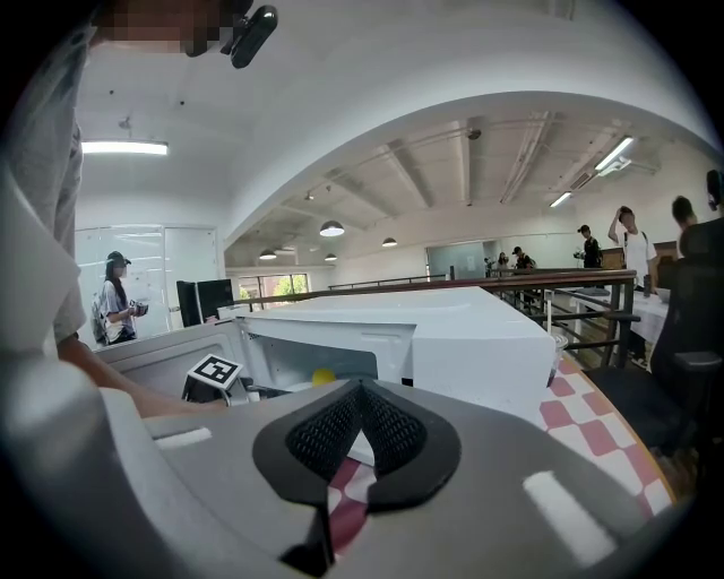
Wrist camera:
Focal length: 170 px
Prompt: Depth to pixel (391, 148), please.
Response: 2730 mm.

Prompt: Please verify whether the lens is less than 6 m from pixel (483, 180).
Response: Yes.

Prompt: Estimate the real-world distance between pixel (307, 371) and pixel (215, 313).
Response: 1522 mm.

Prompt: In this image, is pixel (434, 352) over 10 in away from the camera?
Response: No.

